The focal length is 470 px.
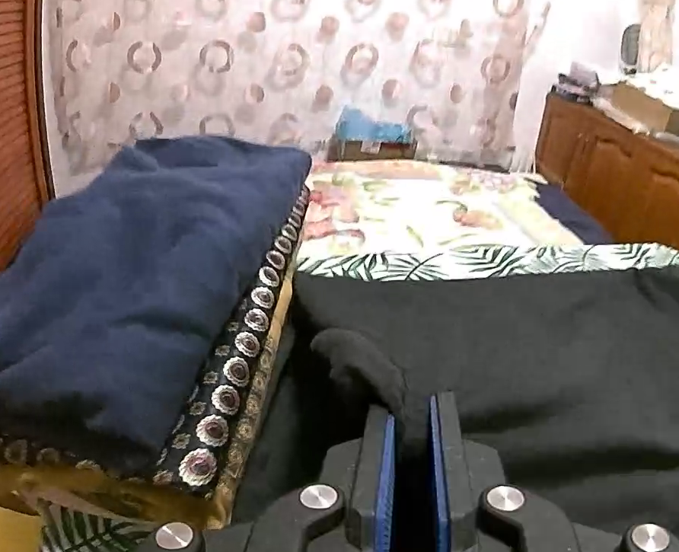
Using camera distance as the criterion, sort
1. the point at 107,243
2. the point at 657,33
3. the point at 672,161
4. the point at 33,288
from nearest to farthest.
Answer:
the point at 33,288
the point at 107,243
the point at 672,161
the point at 657,33

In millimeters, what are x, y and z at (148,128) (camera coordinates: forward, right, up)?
(1853, -839, 631)

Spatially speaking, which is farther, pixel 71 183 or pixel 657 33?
pixel 71 183

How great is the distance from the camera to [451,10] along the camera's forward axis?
1.738 m

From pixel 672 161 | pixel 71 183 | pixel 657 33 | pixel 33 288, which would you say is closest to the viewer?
pixel 33 288

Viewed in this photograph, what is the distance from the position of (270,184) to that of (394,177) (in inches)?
42.70

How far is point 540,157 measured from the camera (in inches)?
82.68

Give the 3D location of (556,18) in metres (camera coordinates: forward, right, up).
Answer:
(1.774, 0.948, 1.208)

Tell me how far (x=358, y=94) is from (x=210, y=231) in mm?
1837

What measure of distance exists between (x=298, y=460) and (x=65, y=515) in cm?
13.4

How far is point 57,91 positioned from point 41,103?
0.989 m

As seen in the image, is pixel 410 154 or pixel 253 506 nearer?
pixel 253 506

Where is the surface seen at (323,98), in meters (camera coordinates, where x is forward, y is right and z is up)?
(1.903, -0.085, 0.746)

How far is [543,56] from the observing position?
1873 millimetres

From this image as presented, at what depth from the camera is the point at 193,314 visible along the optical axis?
20.5 cm

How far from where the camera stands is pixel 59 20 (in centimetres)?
153.7

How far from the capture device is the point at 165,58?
171.4cm

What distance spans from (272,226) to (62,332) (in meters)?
0.142

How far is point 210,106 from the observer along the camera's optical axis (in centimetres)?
184.8

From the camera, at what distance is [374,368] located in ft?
0.376

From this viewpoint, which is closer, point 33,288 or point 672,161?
point 33,288

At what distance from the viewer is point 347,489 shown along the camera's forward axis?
3.23 inches

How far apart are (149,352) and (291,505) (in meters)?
0.128
